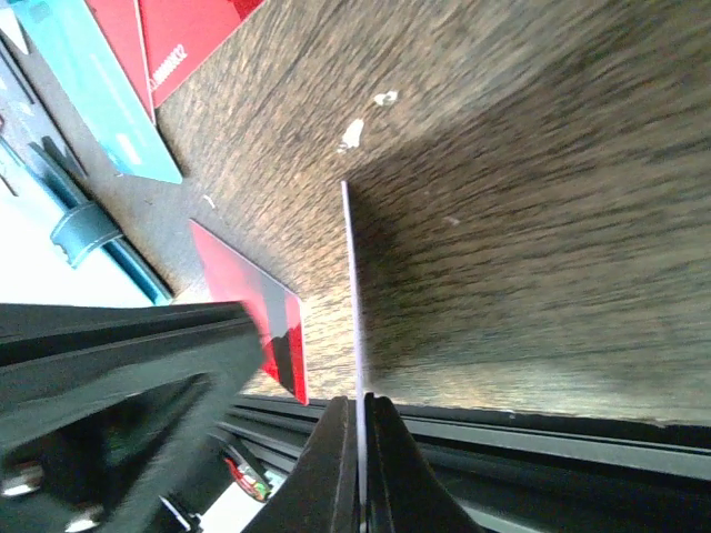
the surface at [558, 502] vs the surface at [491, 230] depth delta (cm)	5
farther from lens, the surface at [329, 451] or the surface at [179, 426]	surface at [179, 426]
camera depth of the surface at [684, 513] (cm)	9
